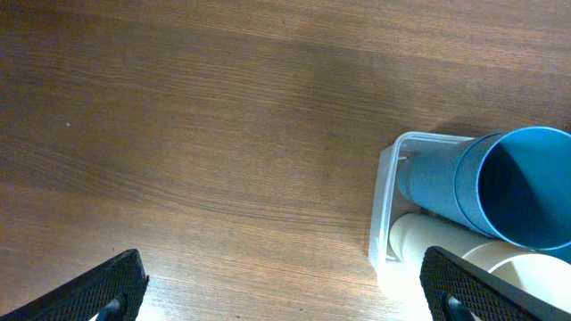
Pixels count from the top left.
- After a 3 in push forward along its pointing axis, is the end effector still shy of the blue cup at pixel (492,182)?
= yes
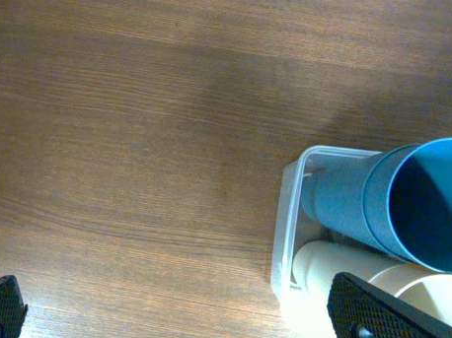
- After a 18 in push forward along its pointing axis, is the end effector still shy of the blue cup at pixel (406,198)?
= no
